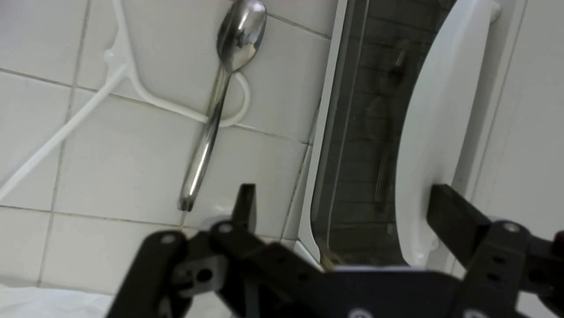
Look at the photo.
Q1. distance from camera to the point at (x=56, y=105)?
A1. 268mm

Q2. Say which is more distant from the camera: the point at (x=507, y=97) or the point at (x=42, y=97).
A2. The point at (x=42, y=97)

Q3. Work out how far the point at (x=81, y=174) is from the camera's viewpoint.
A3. 286mm

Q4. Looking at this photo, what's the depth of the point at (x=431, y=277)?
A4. 93mm

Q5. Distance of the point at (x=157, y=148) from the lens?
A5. 303mm

